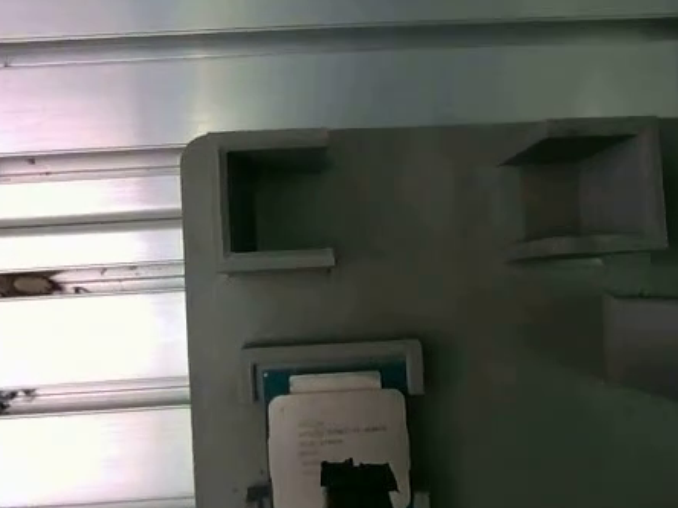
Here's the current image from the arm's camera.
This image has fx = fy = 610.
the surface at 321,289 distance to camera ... 20.2 centimetres
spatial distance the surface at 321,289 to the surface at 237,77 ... 7.9 centimetres
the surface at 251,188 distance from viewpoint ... 19.7 centimetres
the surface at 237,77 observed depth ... 20.8 centimetres
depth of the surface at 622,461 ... 20.7 centimetres
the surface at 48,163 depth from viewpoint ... 20.6 centimetres
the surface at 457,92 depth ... 21.3 centimetres
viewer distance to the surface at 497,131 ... 20.8 centimetres
